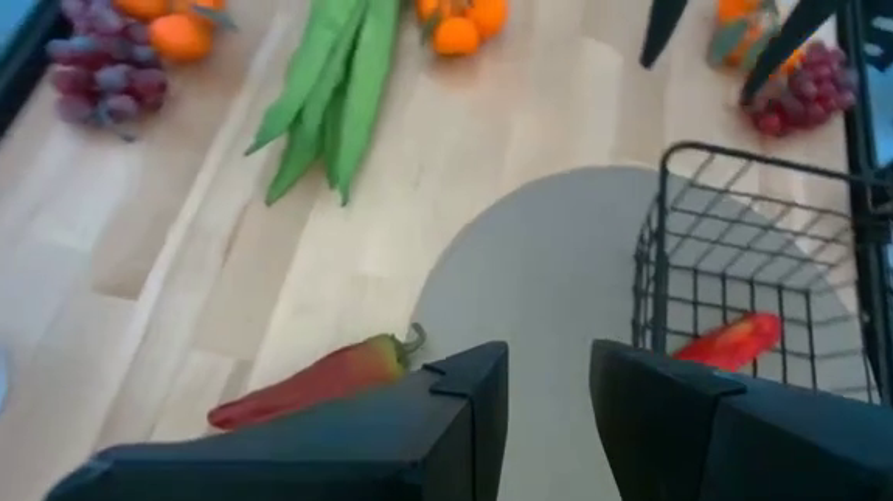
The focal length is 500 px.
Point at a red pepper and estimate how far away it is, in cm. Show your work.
Pixel: (732, 346)
Edges: (721, 328), (743, 365)
Size in the image = √((743 − 721)² + (365 − 328)²) = 43 px
True size ≈ 3.1 cm
Distance from the camera = focal length × true size / size in the image = 500 × 3.1 / 43 = 36.0 cm
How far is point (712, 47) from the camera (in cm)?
52.2
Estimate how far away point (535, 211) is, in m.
0.427
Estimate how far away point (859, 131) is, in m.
0.514
